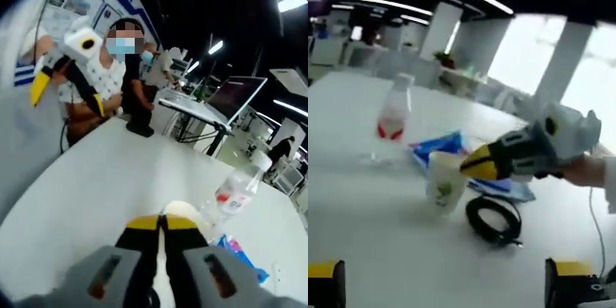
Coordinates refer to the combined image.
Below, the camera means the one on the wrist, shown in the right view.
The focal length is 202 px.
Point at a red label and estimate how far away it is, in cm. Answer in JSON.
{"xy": [397, 133], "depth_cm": 33.8}
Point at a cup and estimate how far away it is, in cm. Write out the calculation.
Position in the image: (443, 182)
Endpoints: (428, 182), (467, 184)
Size in the image = sqrt((467 - 428)^2 + (184 - 182)^2) = 39 px
True size: about 5.7 cm
Distance = focal length * true size / size in the image = 202 * 5.7 / 39 = 29.5 cm
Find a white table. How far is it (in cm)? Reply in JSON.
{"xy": [353, 257], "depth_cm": 21.8}
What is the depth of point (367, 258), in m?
0.23
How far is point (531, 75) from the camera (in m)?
3.04
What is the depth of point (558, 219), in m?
0.44
